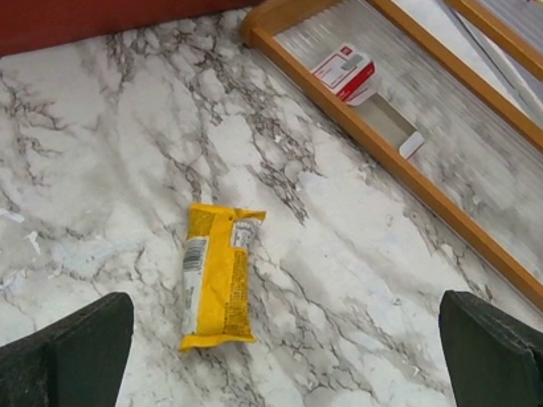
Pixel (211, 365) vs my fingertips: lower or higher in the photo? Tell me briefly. In the photo, pixel (211, 365) appears lower than the fingertips.
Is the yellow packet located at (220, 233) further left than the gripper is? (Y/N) Y
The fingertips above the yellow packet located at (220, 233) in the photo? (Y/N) N.
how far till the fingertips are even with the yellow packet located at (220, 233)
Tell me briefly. Something like 17.3 centimetres.
